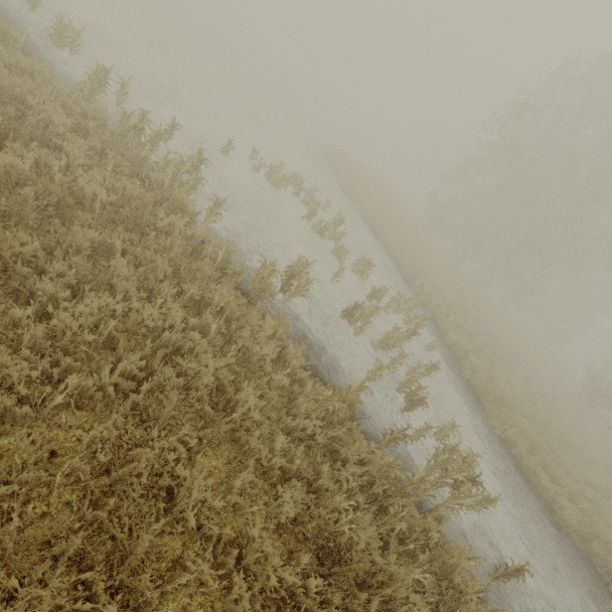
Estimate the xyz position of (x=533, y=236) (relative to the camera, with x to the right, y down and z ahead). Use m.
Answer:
(16.60, -5.08, 23.52)

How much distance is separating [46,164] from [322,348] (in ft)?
18.8

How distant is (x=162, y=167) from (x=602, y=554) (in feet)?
49.2

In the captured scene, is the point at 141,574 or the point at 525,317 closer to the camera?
the point at 141,574

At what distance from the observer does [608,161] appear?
57.6 feet

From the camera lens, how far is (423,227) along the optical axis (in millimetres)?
31633

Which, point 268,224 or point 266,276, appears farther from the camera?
point 268,224

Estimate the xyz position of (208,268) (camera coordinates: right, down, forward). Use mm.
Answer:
(-1650, -638, 5482)

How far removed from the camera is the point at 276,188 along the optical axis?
39.0ft

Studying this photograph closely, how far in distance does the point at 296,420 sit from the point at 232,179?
8388 millimetres

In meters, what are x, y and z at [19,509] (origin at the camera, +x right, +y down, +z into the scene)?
(-2.30, 1.64, 2.57)

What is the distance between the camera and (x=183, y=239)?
565 centimetres

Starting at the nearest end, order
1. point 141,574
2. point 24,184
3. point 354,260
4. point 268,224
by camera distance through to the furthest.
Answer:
point 141,574, point 24,184, point 268,224, point 354,260

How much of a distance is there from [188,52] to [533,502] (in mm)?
25429

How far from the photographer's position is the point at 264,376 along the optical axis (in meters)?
4.97

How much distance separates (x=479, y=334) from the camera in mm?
16169

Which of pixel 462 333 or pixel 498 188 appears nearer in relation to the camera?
pixel 462 333

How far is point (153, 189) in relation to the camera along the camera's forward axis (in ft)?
20.8

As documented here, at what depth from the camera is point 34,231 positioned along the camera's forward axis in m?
4.27

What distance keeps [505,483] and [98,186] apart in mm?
11598

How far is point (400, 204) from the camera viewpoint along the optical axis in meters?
32.4

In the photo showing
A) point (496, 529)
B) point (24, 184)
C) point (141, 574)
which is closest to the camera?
point (141, 574)
